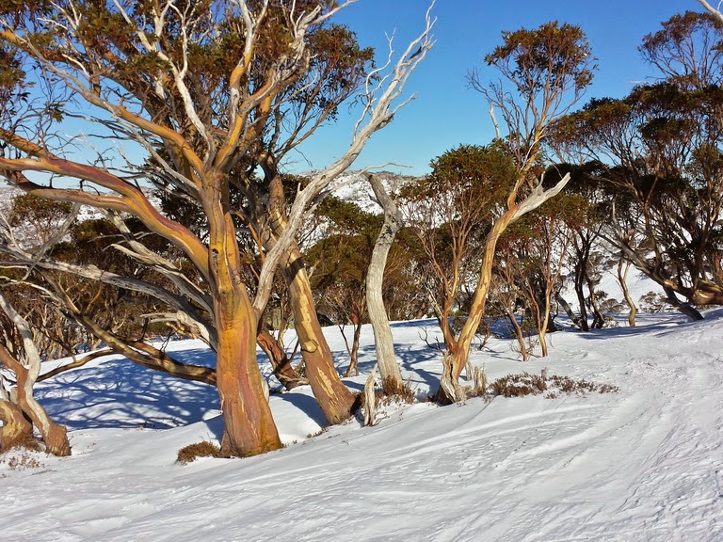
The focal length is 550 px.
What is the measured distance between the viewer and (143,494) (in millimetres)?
6036

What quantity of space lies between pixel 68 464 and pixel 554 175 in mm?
15100

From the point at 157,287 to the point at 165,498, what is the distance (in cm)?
350

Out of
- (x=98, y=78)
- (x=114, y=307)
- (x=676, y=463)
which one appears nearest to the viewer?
(x=676, y=463)

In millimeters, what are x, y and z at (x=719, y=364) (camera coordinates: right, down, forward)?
(4927, 1288, 7557)

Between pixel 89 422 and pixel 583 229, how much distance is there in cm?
1522

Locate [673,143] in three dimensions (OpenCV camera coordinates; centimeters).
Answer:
(921, -376, 1622)

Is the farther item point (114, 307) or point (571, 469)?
point (114, 307)

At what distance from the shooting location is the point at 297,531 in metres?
4.16

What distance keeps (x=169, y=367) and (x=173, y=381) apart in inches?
316

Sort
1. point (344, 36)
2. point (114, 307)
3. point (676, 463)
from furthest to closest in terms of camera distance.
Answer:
point (114, 307), point (344, 36), point (676, 463)

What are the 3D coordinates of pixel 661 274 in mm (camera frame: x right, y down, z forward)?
(8789, 96, 16109)

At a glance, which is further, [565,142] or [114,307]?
[565,142]

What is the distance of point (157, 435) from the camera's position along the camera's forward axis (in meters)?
9.83

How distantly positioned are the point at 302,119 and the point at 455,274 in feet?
13.4

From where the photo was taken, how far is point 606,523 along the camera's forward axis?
11.4ft

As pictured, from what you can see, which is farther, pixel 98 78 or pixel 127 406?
pixel 127 406

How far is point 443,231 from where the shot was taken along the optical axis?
13454 millimetres

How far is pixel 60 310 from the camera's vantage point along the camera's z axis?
9910mm

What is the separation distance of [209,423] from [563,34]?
35.0ft

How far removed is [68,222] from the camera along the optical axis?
8.92 meters

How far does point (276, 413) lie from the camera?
9959 mm

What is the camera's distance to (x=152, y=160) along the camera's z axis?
35.1ft
